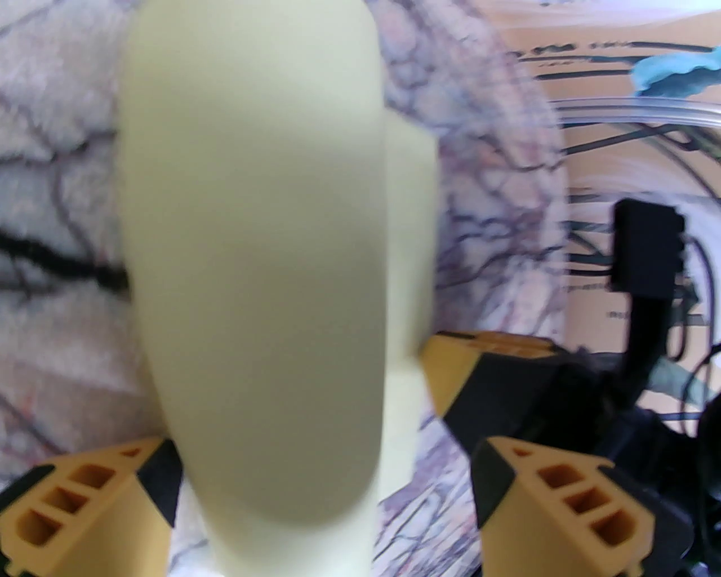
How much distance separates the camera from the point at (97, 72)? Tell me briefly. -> Its depth is about 73 millimeters.
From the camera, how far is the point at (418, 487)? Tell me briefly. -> Approximately 205 millimeters.
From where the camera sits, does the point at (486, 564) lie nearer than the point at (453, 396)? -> Yes
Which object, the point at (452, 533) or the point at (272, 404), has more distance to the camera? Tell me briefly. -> The point at (452, 533) is deeper.
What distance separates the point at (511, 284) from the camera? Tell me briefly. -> Approximately 285 millimeters.
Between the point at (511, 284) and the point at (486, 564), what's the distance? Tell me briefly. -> Somewhere around 250 millimeters.
